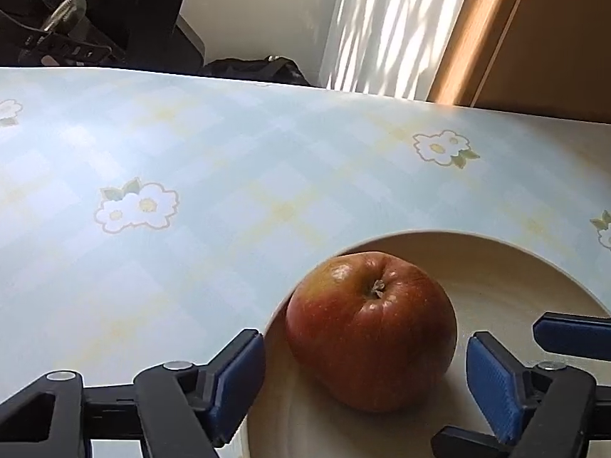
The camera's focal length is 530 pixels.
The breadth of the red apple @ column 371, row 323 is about 2.6 inches.
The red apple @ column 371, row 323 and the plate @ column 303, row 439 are 2.4 inches apart.
